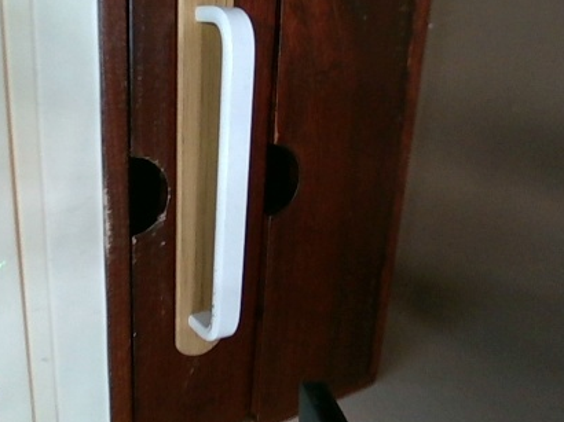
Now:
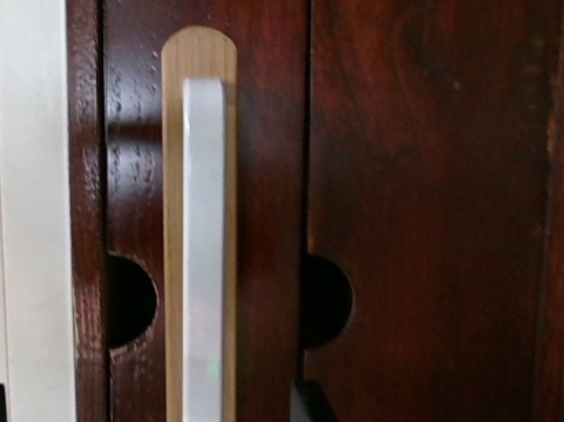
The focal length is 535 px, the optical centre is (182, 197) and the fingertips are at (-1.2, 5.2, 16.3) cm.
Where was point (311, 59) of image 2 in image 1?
out of view
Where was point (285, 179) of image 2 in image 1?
[260, 87]
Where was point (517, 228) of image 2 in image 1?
[389, 118]
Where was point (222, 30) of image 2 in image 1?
out of view
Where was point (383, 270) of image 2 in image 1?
[317, 153]
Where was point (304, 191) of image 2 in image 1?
[271, 97]
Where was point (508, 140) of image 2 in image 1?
[389, 58]
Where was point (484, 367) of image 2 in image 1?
[366, 215]
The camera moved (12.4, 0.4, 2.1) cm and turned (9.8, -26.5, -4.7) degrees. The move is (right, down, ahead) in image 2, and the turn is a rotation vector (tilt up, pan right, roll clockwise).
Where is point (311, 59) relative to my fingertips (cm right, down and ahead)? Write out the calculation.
Match in image 1: out of view, so can't triangulate
Depth by eye ≈ 20.9 cm
Right of the camera = (x - centre x) · depth / focal length = (311 - 182) · 20.9 / 535 = 5.0 cm
Down from the camera = (y - centre y) · depth / focal length = (59 - 197) · 20.9 / 535 = -5.4 cm
Offset = (right, down, depth) - fingertips = (5.0, -5.4, 20.9) - (-1.2, 5.2, 16.3) = (6.2, -10.6, 4.6) cm
Between the fingers? no
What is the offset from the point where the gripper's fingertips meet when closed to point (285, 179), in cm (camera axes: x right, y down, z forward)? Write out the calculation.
Match in image 1: (260, 87)
Lens distortion: small
Corrected for the turn = (260, 87) rotated by (-9.8, 26.5, 4.7) degrees = (556, 188)
Disparity in x = 556 - 285 = 271 px
Pixels from centre = 556 - 182 = 374 px
Depth = (focal length · move right - pixels from centre · move ahead) / disparity = (535 · 12.4 - 374 · 2.1) / 271 = (6634 - 785.4) / 271 = 5848.6 / 271 = 21.6 cm
Right of the camera = (x - centre x) · depth / focal length = (285 - 182) · 21.6 / 535 = 4.2 cm
Down from the camera = (y - centre y) · depth / focal length = (179 - 197) · 21.6 / 535 = -0.7 cm
Offset = (right, down, depth) - fingertips = (4.2, -0.7, 21.6) - (-1.2, 5.2, 16.3) = (5.4, -5.9, 5.3) cm
Between the fingers? no
